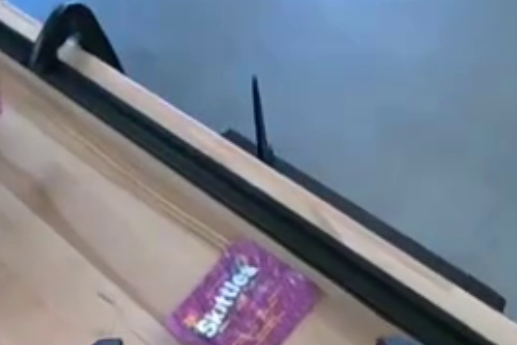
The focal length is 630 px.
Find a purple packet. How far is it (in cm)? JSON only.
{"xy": [252, 301], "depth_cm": 42.1}
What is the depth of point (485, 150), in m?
1.412
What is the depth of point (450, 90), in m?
1.507
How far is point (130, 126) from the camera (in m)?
0.512
